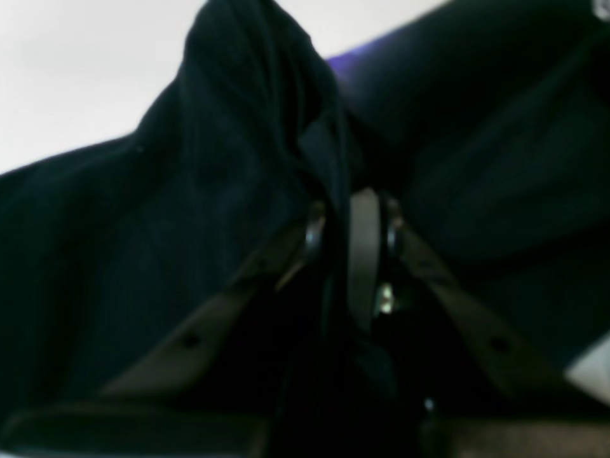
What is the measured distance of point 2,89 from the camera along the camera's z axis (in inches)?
6.91

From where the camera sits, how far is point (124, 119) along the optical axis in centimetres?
17.5

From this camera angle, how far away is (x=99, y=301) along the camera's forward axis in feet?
0.48

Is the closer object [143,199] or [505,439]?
[505,439]

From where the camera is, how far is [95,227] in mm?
152

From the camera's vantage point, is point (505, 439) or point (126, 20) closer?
point (505, 439)

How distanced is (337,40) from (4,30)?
0.17m

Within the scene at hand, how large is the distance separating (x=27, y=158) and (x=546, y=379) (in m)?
0.21

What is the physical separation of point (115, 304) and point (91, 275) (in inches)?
0.62

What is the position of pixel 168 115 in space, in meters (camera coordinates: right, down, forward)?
(-0.059, -0.049, 0.159)

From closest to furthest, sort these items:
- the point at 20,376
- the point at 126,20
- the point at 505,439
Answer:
1. the point at 505,439
2. the point at 20,376
3. the point at 126,20

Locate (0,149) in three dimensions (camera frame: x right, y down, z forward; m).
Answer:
(-0.134, -0.035, 0.169)

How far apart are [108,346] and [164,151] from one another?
3.23 inches

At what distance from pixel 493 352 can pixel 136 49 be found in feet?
0.68

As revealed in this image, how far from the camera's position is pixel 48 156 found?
0.17 meters

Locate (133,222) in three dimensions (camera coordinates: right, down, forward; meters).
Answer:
(-0.071, -0.002, 0.154)

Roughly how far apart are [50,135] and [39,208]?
0.139 ft

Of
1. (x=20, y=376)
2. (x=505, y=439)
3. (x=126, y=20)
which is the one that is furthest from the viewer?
(x=126, y=20)

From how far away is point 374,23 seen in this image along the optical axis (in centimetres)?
20.4

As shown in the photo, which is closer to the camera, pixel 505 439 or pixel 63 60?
pixel 505 439

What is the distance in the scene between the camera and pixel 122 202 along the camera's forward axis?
0.508 ft

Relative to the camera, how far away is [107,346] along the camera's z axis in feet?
0.46

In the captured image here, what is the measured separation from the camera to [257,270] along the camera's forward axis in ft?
0.28
